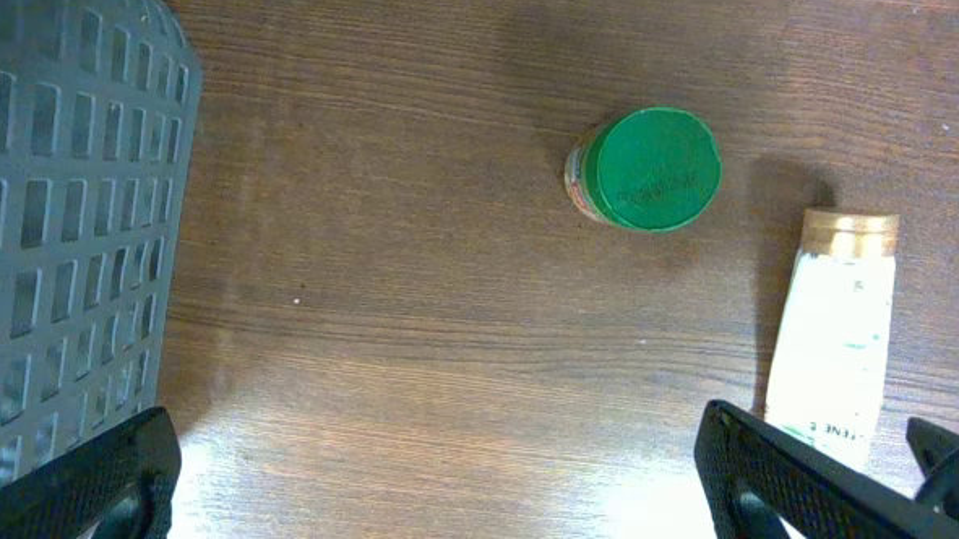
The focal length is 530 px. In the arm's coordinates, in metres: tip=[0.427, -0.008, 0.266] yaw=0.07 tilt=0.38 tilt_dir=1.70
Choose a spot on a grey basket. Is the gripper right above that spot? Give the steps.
Grey basket: pixel (62, 70)
Where the gripper would land: (450, 265)
Error right in the picture ≈ -0.155 m
Error up in the picture ≈ 0.094 m
Picture right, in the arm's axes = (cos(yaw), sin(yaw)) = (cos(0.07), sin(0.07)) = (0.998, 0.070)
Picture up, in the arm's axes = (-sin(yaw), cos(yaw)) = (-0.070, 0.998)
Move = error right × picture right + error up × picture up = -0.155 × (0.998, 0.070) + 0.094 × (-0.070, 0.998) = (-0.161, 0.083) m
New position = tip + move = (0.427, -0.008) + (-0.161, 0.083) = (0.266, 0.075) m
Length of the move = √((-0.161)² + 0.083²) = 0.181 m
Lined up (within 0.02 m)? 0.181 ≥ 0.02, so no
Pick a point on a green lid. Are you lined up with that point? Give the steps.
Green lid: pixel (654, 163)
Where the gripper would land: (450, 265)
Error right in the picture ≈ 0.108 m
Error up in the picture ≈ 0.065 m
Picture right, in the arm's axes = (cos(yaw), sin(yaw)) = (cos(0.07), sin(0.07)) = (0.998, 0.070)
Picture up, in the arm's axes = (-sin(yaw), cos(yaw)) = (-0.070, 0.998)
Move = error right × picture right + error up × picture up = 0.108 × (0.998, 0.070) + 0.065 × (-0.070, 0.998) = (0.103, 0.072) m
New position = tip + move = (0.427, -0.008) + (0.103, 0.072) = (0.530, 0.064) m
Length of the move = √(0.103² + 0.072²) = 0.126 m
Lined up (within 0.02 m)? 0.126 ≥ 0.02, so no
